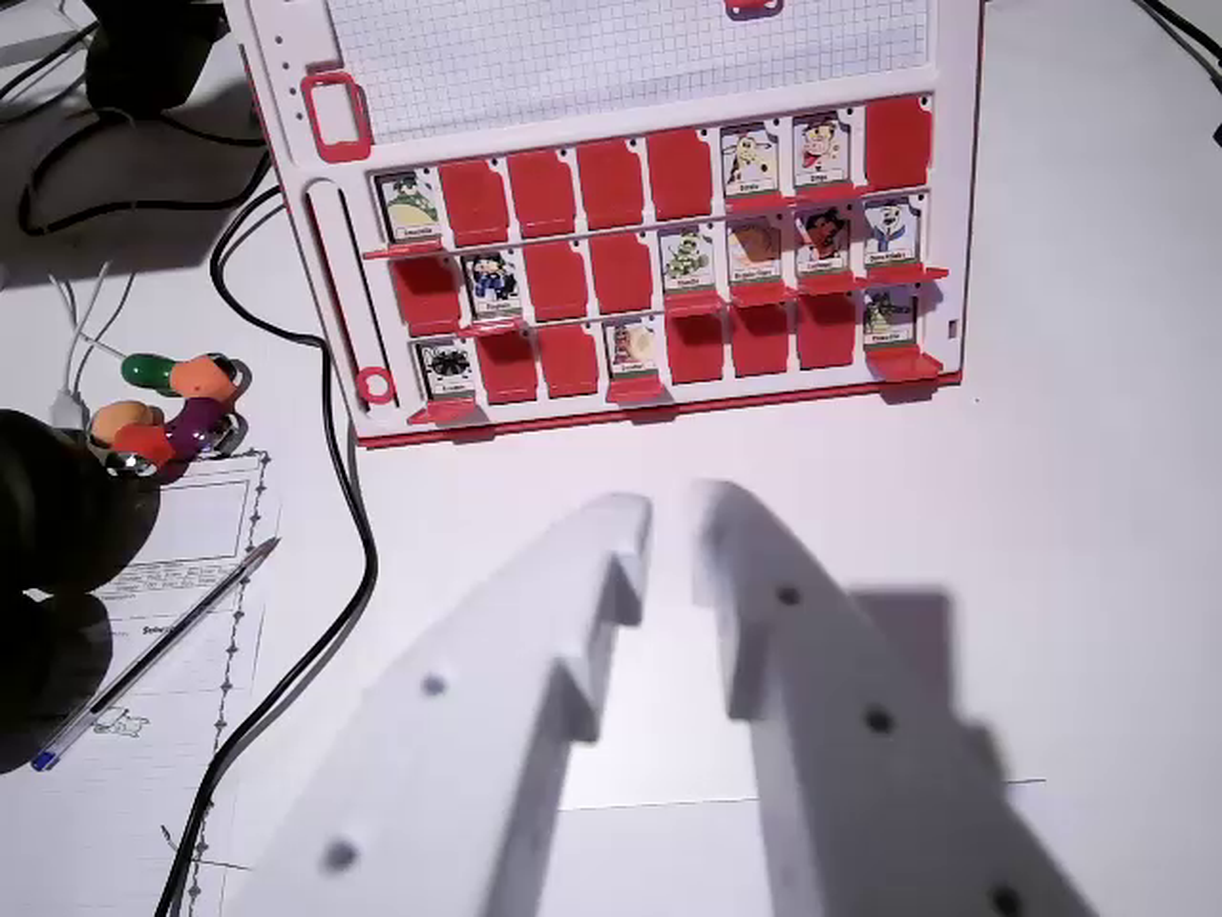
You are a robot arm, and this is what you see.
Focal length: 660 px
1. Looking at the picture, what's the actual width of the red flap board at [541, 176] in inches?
1.1 in
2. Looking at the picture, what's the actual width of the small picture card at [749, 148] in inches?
1.0 in
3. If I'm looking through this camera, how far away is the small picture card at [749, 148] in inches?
11.6 in
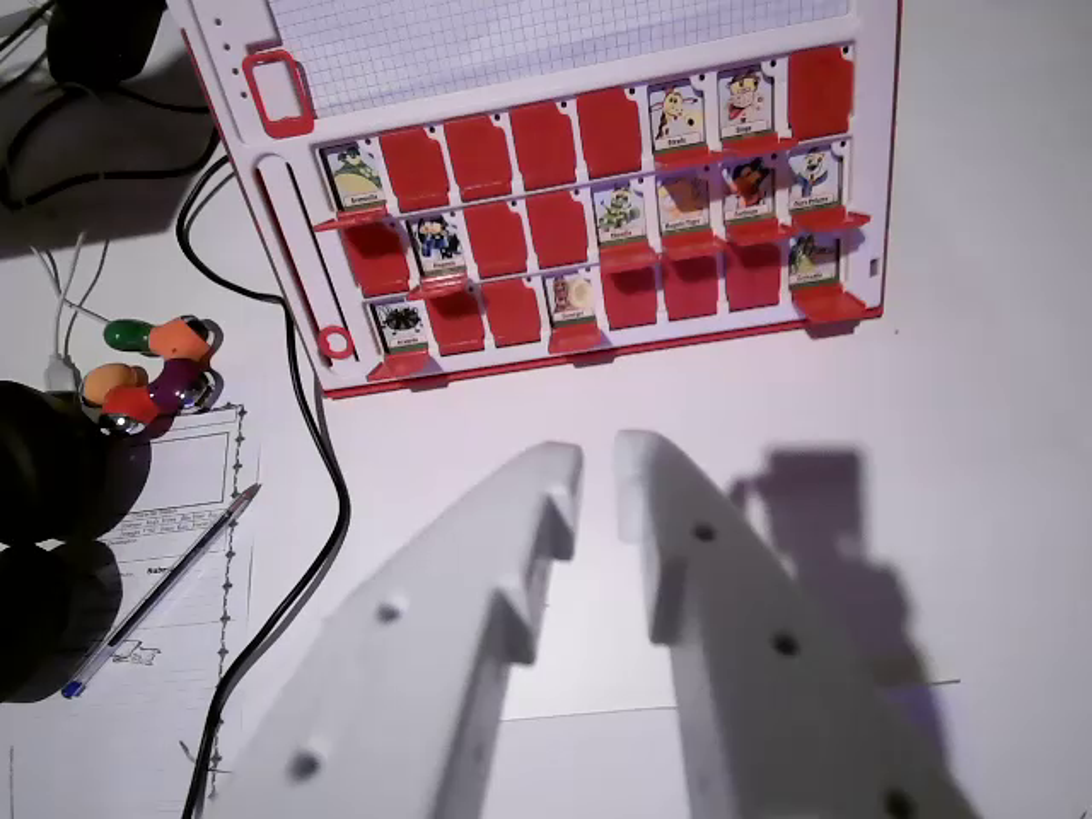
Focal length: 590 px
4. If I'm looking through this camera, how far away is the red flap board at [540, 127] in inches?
10.7 in
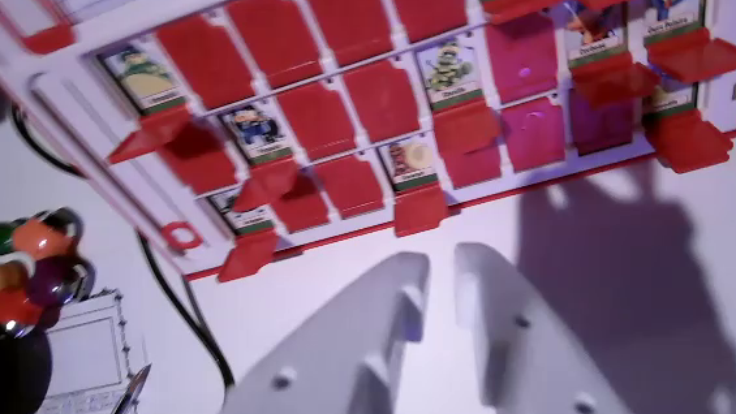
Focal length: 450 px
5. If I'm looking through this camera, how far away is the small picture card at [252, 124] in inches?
8.3 in
